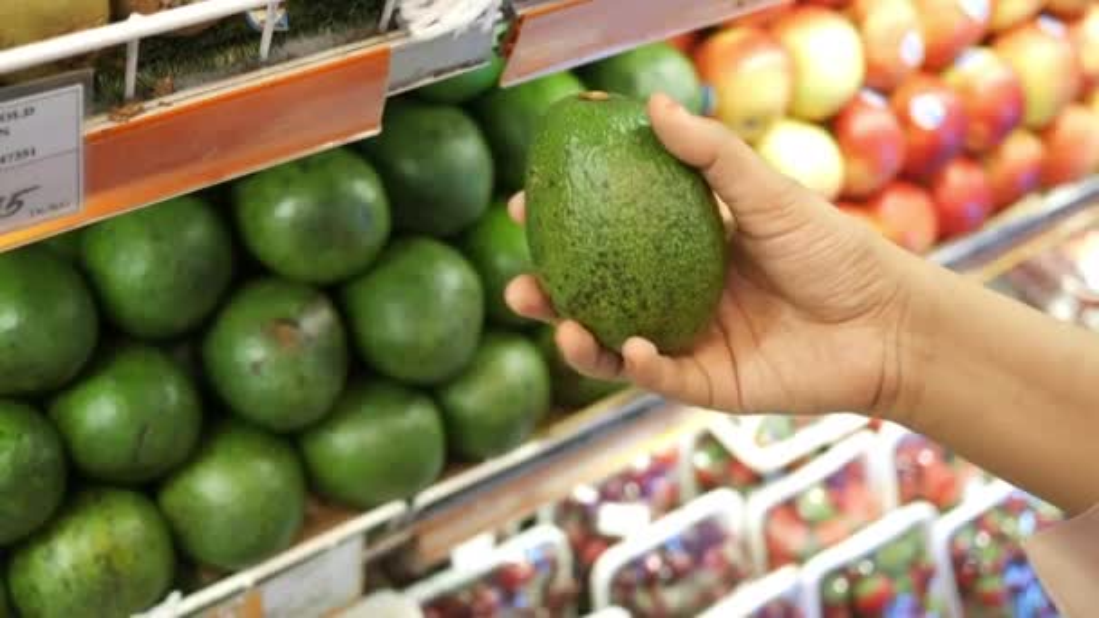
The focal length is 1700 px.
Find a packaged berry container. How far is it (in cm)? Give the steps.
Pixel: (761, 449)
Opposite edges: (691, 467), (866, 420)
Size in the image = sqrt((866 - 691)^2 + (467 - 420)^2) = 181 px
True size: about 12.6 cm
Distance = focal length * true size / size in the image = 1700 * 12.6 / 181 = 118.3 cm
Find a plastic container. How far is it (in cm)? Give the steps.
Pixel: (814, 505)
Opposite edges: (751, 553), (872, 458)
Size in the image = sqrt((872 - 751)^2 + (553 - 458)^2) = 154 px
True size: about 10.6 cm
Distance = focal length * true size / size in the image = 1700 * 10.6 / 154 = 117.0 cm
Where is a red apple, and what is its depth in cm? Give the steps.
Pixel: (747, 78)
Opposite edges: (727, 29), (765, 129)
Size in the image = sqrt((765 - 727)^2 + (129 - 29)^2) = 107 px
True size: about 6.9 cm
Distance = focal length * true size / size in the image = 1700 * 6.9 / 107 = 109.6 cm
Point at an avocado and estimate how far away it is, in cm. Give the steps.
Pixel: (622, 226)
Opposite edges: (564, 100), (680, 349)
Size in the image = sqrt((680 - 564)^2 + (349 - 100)^2) = 275 px
True size: about 12.7 cm
Distance = focal length * true size / size in the image = 1700 * 12.7 / 275 = 78.5 cm
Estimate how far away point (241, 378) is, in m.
0.901
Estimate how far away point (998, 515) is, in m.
1.205
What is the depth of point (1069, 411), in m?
0.817
